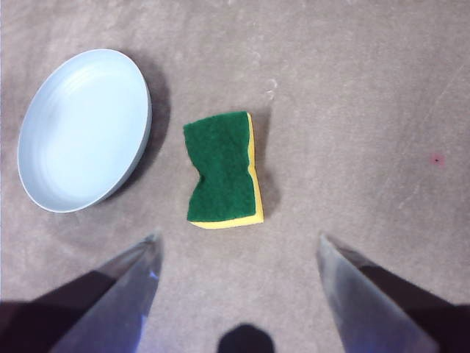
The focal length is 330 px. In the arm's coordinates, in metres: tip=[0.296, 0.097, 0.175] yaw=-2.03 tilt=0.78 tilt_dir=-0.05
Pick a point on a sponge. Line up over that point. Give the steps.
Sponge: at (225, 198)
Spot straight below the gripper: (310, 266)
Gap right in the image ≈ -0.062 m
Gap up in the image ≈ 0.053 m
Image right, in the arm's axes = (cos(yaw), sin(yaw)) = (cos(-2.03), sin(-2.03)) = (-0.443, -0.896)
Image up, in the arm's axes = (-sin(yaw), cos(yaw)) = (0.896, -0.443)
Move = gap right × image right + gap up × image up = -0.062 × (-0.443, -0.896) + 0.053 × (0.896, -0.443) = (0.075, 0.032) m
Goal = tip + move = (0.296, 0.097) + (0.075, 0.032) = (0.371, 0.129) m
Length of the move = √(0.075² + 0.032²) = 0.082 m
Lined up already (within 0.02 m)? 0.082 ≥ 0.02, so no
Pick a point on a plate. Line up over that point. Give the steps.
Plate: at (85, 129)
Spot straight below the gripper: (310, 266)
Gap right in the image ≈ -0.271 m
Gap up in the image ≈ 0.169 m
Image right, in the arm's axes = (cos(yaw), sin(yaw)) = (cos(-2.03), sin(-2.03)) = (-0.443, -0.896)
Image up, in the arm's axes = (-sin(yaw), cos(yaw)) = (0.896, -0.443)
Move = gap right × image right + gap up × image up = -0.271 × (-0.443, -0.896) + 0.169 × (0.896, -0.443) = (0.271, 0.168) m
Goal = tip + move = (0.296, 0.097) + (0.271, 0.168) = (0.567, 0.265) m
Length of the move = √(0.271² + 0.168²) = 0.319 m
Lined up already (within 0.02 m)? 0.319 ≥ 0.02, so no
